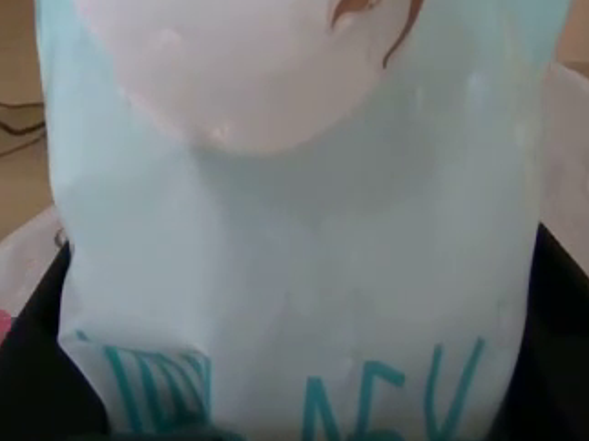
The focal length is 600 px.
Operator: From where this photo was taken, how far away is the pack at (278, 215)? [inches]
Answer 'N/A' if you can't see it.
Robot: around 2.5 inches
